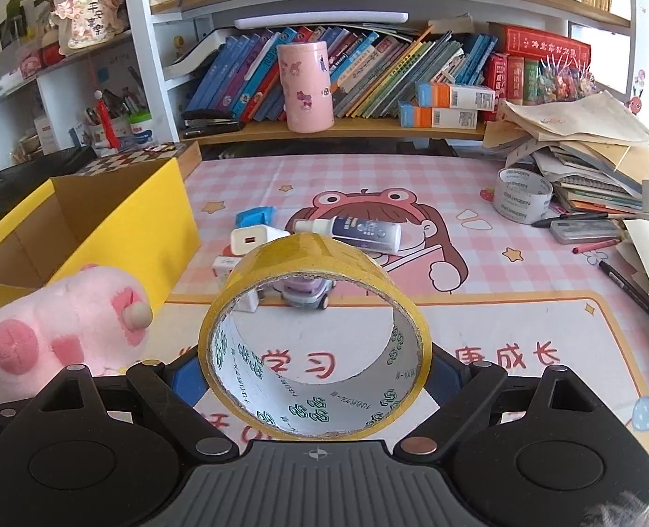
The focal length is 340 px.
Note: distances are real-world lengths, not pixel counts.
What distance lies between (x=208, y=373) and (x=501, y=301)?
0.285 m

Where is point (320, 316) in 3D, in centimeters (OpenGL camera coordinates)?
(-0.3, -4.7, -30.8)

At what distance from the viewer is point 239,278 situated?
0.333ft

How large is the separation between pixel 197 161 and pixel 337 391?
0.583 metres

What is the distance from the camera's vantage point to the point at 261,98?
1.986ft

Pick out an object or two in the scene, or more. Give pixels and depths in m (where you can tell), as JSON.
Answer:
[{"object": "white charger", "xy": [254, 241]}, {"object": "white spray bottle", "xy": [352, 231], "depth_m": 0.358}, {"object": "grey tape roll", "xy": [521, 197], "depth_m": 0.378}]

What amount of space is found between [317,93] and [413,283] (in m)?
0.381

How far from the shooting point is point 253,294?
30.9 centimetres

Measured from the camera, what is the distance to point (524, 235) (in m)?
0.378

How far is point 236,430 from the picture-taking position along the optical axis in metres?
0.226

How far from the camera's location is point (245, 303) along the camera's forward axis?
0.311 m

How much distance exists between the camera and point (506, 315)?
287 mm

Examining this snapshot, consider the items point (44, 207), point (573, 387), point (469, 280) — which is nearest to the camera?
point (573, 387)

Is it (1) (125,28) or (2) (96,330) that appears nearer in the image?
(2) (96,330)

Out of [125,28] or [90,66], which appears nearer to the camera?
[125,28]

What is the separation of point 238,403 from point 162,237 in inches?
10.37

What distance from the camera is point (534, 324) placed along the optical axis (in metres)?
0.274

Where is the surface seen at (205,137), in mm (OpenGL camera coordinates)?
(-232, 248, -626)
